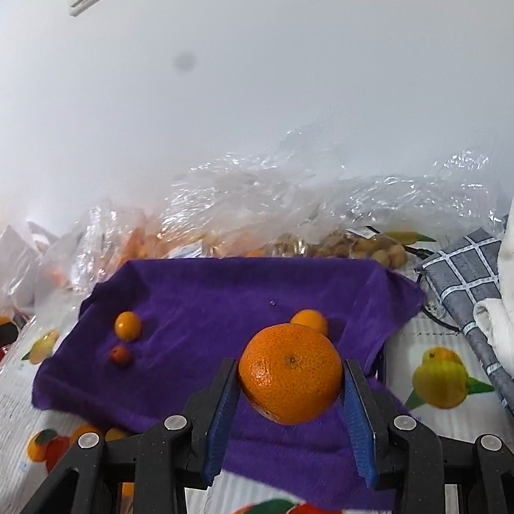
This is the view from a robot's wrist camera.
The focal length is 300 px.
Input: Which half of the picture would contain the kumquat near (x=127, y=325), left or right, after a flip that keeps the top and bottom edges where they are?
Output: right
Input: A bar sliding in from the right side of the image would reach which one last, the small reddish fruit near (x=120, y=356) or the larger tangerine near (x=290, y=373)?
Output: the small reddish fruit
Input: After a pan to centre the small reddish fruit near (x=120, y=356) that goes twice as far as needed, on which side of centre does the small reddish fruit near (x=120, y=356) end up, right or left?
Output: right
Input: In a left-right flipped copy of this picture, which side would the kumquat near (x=127, y=325) be on relative to the larger tangerine near (x=290, y=373), right or left?
Output: right
